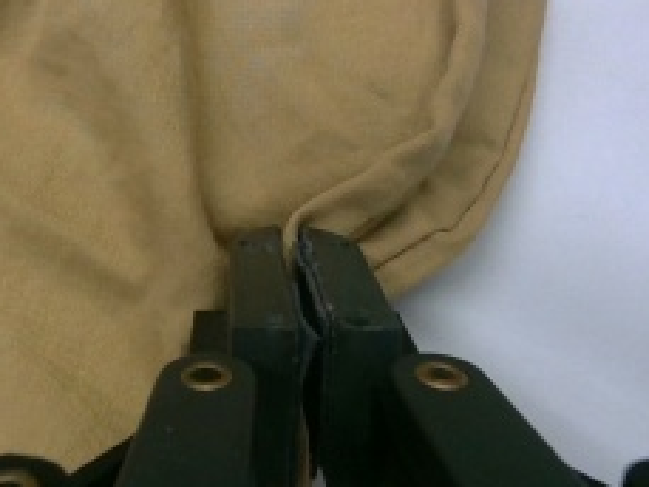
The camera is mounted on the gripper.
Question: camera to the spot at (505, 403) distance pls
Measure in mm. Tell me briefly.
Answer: The camera is separated from the spot at (505, 403) by 65 mm.

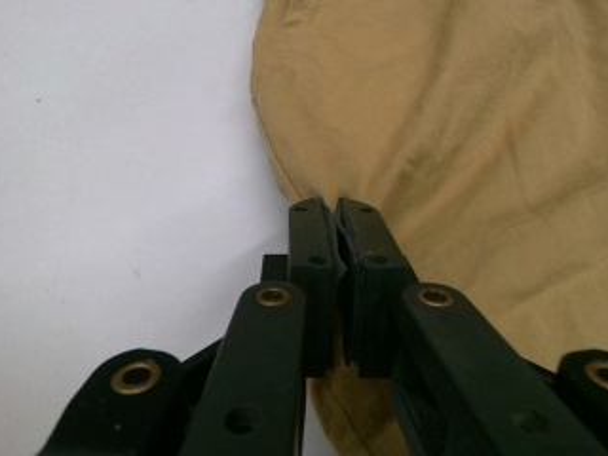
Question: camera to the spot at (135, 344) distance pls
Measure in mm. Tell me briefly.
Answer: The camera is separated from the spot at (135, 344) by 117 mm.

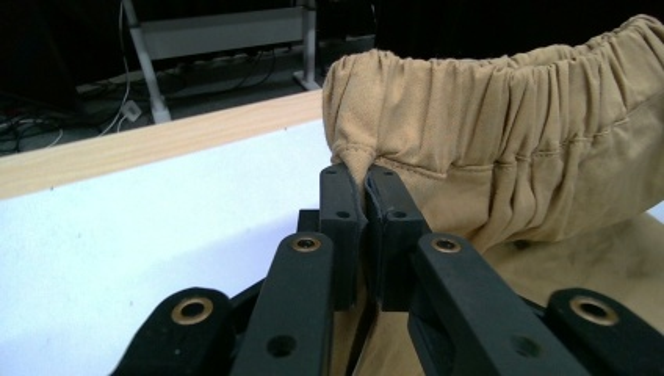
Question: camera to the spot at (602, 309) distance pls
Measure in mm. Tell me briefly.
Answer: The camera is separated from the spot at (602, 309) by 59 mm.

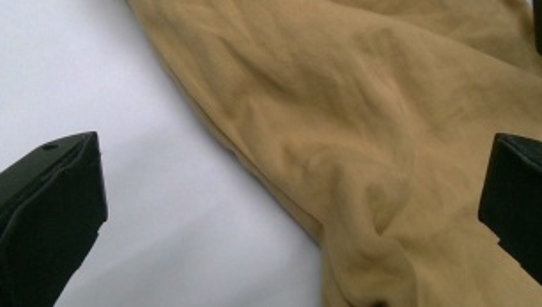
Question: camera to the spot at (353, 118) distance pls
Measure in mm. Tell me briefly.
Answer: The camera is separated from the spot at (353, 118) by 120 mm.

